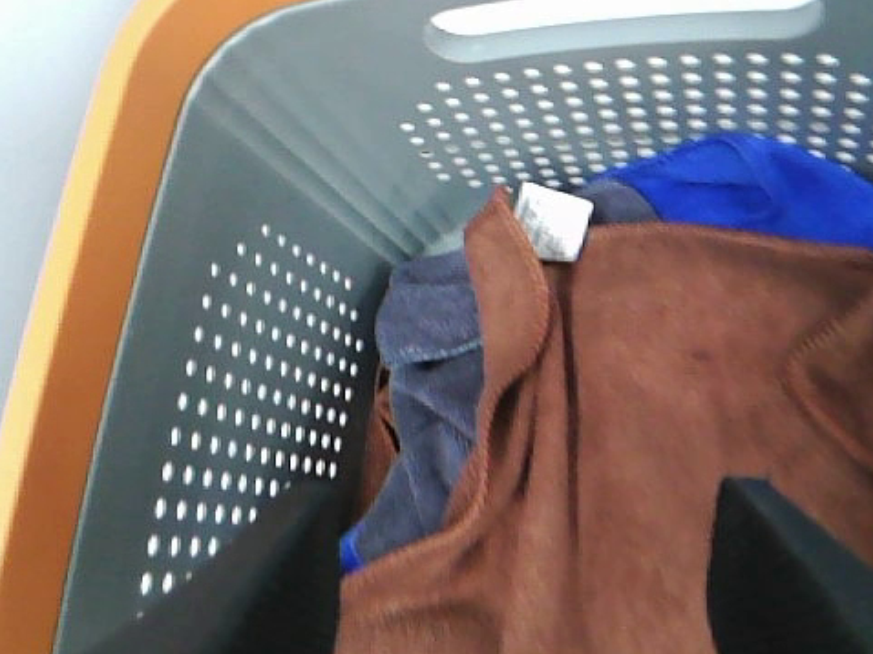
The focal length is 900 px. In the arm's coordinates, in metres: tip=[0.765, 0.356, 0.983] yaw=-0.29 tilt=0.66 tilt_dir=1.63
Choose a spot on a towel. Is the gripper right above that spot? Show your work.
Towel: pixel (673, 514)
Spot straight below the gripper: (643, 541)
Error right in the picture ~ 0.008 m
Error up in the picture ~ 0.009 m
Picture right, in the arm's axes = (cos(yaw), sin(yaw)) = (cos(-0.29), sin(-0.29)) = (0.958, -0.286)
Picture up, in the arm's axes = (-sin(yaw), cos(yaw)) = (0.286, 0.958)
Move = error right * picture right + error up * picture up = 0.008 * (0.958, -0.286) + 0.009 * (0.286, 0.958) = (0.010, 0.006) m
New position = tip + move = (0.765, 0.356) + (0.010, 0.006) = (0.775, 0.362) m
Distance to move = sqrt(0.010**2 + 0.006**2) = 0.012 m
Lined up (within 0.02 m)? 0.012 < 0.02, so yes
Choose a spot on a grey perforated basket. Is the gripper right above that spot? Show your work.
Grey perforated basket: pixel (267, 276)
Spot straight below the gripper: (643, 541)
Error right in the picture ~ -0.125 m
Error up in the picture ~ 0.087 m
Picture right, in the arm's axes = (cos(yaw), sin(yaw)) = (cos(-0.29), sin(-0.29)) = (0.958, -0.286)
Picture up, in the arm's axes = (-sin(yaw), cos(yaw)) = (0.286, 0.958)
Move = error right * picture right + error up * picture up = -0.125 * (0.958, -0.286) + 0.087 * (0.286, 0.958) = (-0.095, 0.119) m
New position = tip + move = (0.765, 0.356) + (-0.095, 0.119) = (0.670, 0.475) m
Distance to move = sqrt((-0.095)**2 + 0.119**2) = 0.152 m
Lined up (within 0.02 m)? 0.152 >= 0.02, so no
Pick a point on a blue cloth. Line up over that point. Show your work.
Blue cloth: pixel (780, 185)
Spot straight below the gripper: (643, 541)
Error right in the picture ~ 0.048 m
Error up in the picture ~ 0.124 m
Picture right, in the arm's axes = (cos(yaw), sin(yaw)) = (cos(-0.29), sin(-0.29)) = (0.958, -0.286)
Picture up, in the arm's axes = (-sin(yaw), cos(yaw)) = (0.286, 0.958)
Move = error right * picture right + error up * picture up = 0.048 * (0.958, -0.286) + 0.124 * (0.286, 0.958) = (0.081, 0.105) m
New position = tip + move = (0.765, 0.356) + (0.081, 0.105) = (0.846, 0.461) m
Distance to move = sqrt(0.081**2 + 0.105**2) = 0.133 m
Lined up before the move (within 0.02 m)? 0.133 >= 0.02, so no
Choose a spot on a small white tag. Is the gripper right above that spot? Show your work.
Small white tag: pixel (554, 221)
Spot straight below the gripper: (643, 541)
Error right in the picture ~ -0.032 m
Error up in the picture ~ 0.112 m
Picture right, in the arm's axes = (cos(yaw), sin(yaw)) = (cos(-0.29), sin(-0.29)) = (0.958, -0.286)
Picture up, in the arm's axes = (-sin(yaw), cos(yaw)) = (0.286, 0.958)
Move = error right * picture right + error up * picture up = -0.032 * (0.958, -0.286) + 0.112 * (0.286, 0.958) = (0.001, 0.116) m
New position = tip + move = (0.765, 0.356) + (0.001, 0.116) = (0.766, 0.472) m
Distance to move = sqrt(0.001**2 + 0.116**2) = 0.116 m
Lined up (within 0.02 m)? 0.116 >= 0.02, so no
